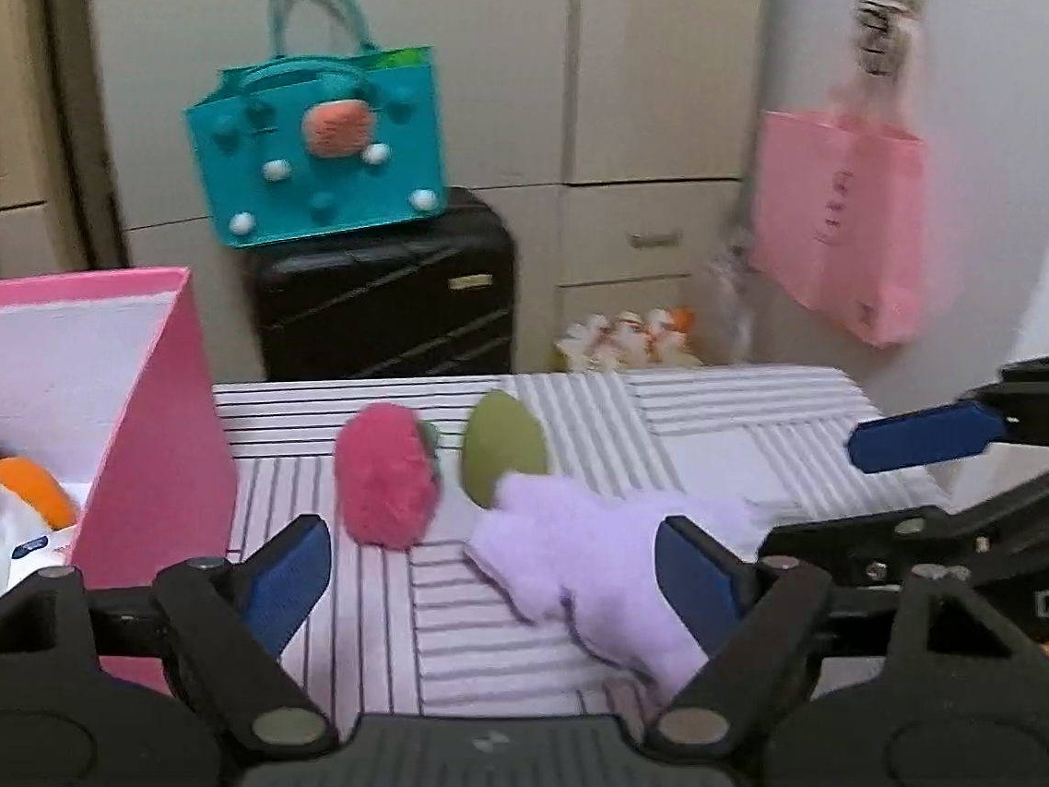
Q1. How wide is the fluffy pink strawberry plush at <383, 448> from the gripper's point of view?
(A) 1.0 centimeters (B) 2.0 centimeters (C) 4.0 centimeters
A1. (C) 4.0 centimeters

Q2. From the image, estimate how long the fluffy pink strawberry plush at <383, 448> really is.
(A) 11.4 centimeters (B) 5.8 centimeters
A2. (B) 5.8 centimeters

Q3. For the pink box and the pink bag, which is farther from the camera?
(A) the pink box (B) the pink bag
A3. (B) the pink bag

